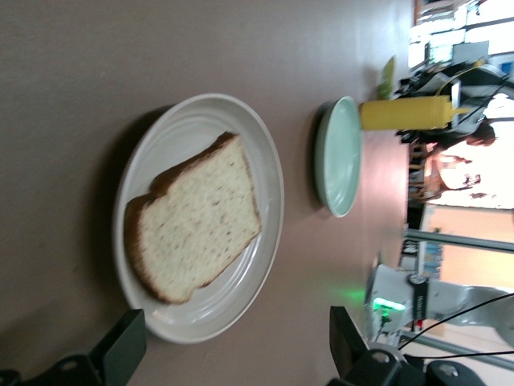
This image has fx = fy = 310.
Query: Would the horizontal pixel coordinate of the centre be smaller than that of the crust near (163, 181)?
Result: no
Query: Moving sideways at a steady speed, the crust would exit the picture quickest by heading which way, left or right?
Result: left
